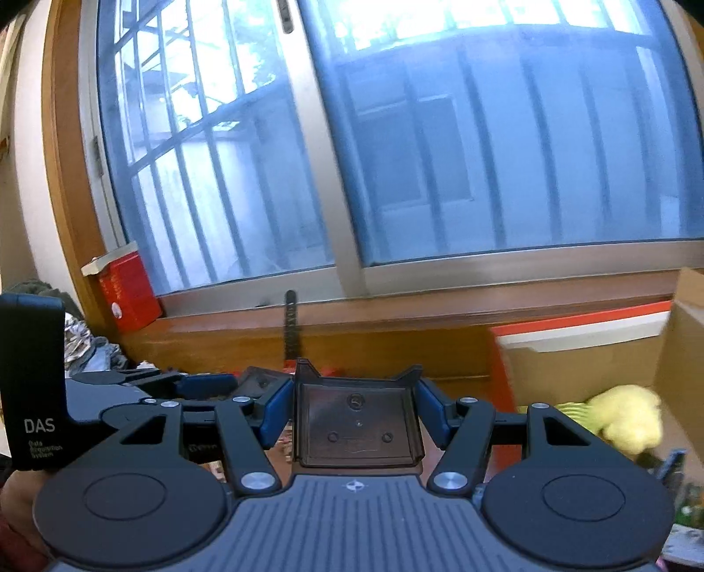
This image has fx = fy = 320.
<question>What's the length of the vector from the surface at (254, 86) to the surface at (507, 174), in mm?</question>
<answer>Around 525 mm.</answer>
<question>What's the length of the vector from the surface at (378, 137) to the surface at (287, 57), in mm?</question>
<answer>Around 213 mm.</answer>
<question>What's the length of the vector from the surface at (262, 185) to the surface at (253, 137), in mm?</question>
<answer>Around 114 mm.</answer>
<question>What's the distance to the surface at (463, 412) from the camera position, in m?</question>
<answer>Around 0.093 m.</answer>
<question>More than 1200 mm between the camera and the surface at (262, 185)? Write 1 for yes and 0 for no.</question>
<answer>0</answer>
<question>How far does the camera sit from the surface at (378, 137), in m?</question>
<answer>Around 0.469 m.</answer>
